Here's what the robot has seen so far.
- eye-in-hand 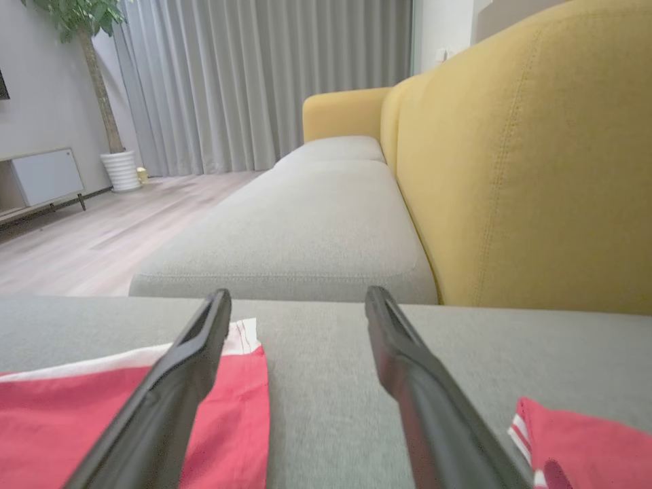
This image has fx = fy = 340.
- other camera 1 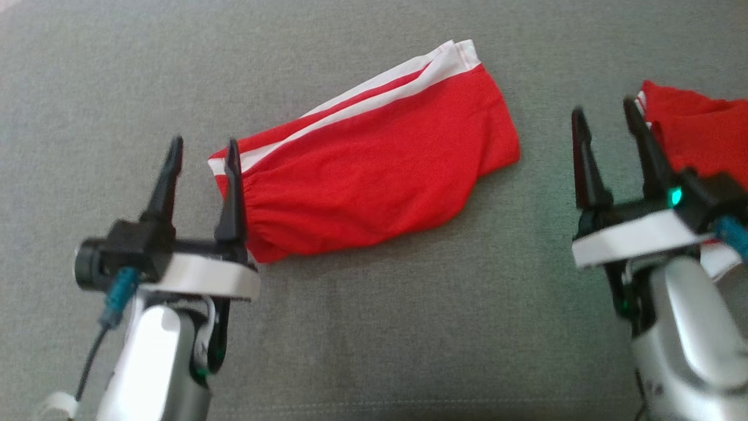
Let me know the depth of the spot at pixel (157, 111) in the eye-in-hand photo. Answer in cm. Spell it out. three hundred sixty-seven centimetres
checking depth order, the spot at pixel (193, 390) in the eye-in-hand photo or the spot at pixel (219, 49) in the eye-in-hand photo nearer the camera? the spot at pixel (193, 390) in the eye-in-hand photo
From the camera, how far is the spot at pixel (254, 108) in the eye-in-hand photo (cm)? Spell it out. three hundred fifty-eight centimetres
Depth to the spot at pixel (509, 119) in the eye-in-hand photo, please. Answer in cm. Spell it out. forty-one centimetres
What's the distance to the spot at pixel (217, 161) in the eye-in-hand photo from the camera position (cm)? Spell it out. three hundred eighty-two centimetres
